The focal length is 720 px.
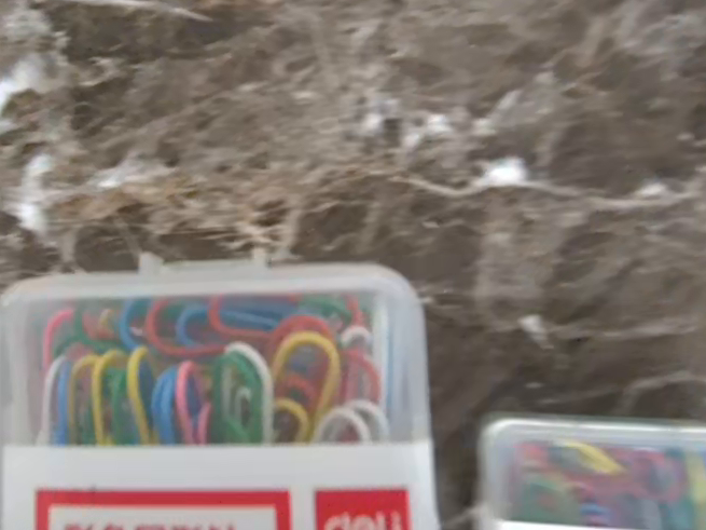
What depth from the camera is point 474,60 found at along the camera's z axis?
177mm

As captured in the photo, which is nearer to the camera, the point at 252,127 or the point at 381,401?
the point at 381,401

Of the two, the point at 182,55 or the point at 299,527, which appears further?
the point at 182,55

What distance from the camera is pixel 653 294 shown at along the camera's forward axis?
180 mm

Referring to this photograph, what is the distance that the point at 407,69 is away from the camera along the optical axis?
6.95 inches

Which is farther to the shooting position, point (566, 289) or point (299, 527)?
point (566, 289)

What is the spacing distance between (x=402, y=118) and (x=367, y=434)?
0.104 meters

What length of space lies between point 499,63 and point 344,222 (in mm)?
51

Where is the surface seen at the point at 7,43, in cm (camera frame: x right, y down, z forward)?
(-9.1, -5.4, 17.3)

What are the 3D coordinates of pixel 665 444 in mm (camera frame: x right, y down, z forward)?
(57, 30, 158)

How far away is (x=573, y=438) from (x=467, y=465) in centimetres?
3.1

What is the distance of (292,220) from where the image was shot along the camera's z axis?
0.177 meters

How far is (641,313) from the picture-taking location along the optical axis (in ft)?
0.591

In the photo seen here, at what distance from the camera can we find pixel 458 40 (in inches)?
6.96

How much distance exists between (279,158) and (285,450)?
0.103 meters

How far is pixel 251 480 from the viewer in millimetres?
82

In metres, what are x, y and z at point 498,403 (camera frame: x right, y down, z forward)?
(0.031, 0.028, 0.180)

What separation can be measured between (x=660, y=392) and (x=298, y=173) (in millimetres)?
91

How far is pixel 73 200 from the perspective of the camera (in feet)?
0.573

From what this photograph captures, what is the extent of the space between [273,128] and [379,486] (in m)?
0.109

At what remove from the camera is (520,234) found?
0.586ft
